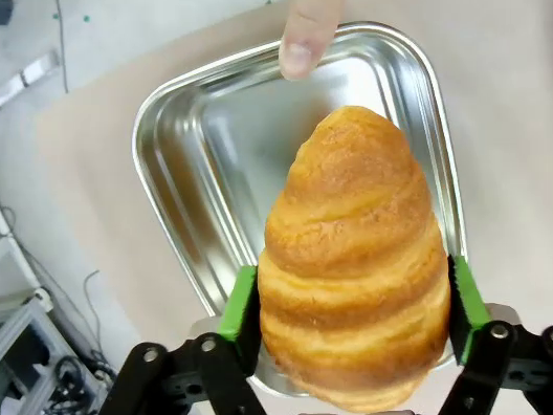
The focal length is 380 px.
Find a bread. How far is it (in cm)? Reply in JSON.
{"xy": [354, 276], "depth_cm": 9.9}
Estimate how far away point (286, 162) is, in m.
0.205
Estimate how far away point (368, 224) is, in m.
0.098
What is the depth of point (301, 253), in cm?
10.1
